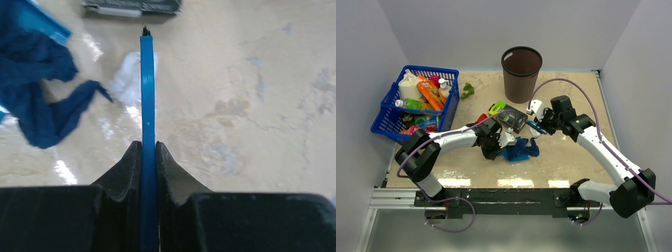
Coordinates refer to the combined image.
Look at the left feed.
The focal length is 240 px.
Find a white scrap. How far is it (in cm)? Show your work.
Position in the image: (132, 81)
Opposite edges: (123, 61), (124, 105)
Span in pixels = sqrt((124 - 123)^2 + (105 - 61)^2) = 44 px
Physical span ≈ 5.2 cm
Depth = focal length * physical span / span in pixels = 240 * 5.2 / 44 = 28.4 cm
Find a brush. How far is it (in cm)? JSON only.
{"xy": [147, 90], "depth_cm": 13.8}
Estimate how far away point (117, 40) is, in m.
0.275
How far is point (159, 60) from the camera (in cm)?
29.5
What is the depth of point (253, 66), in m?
0.340
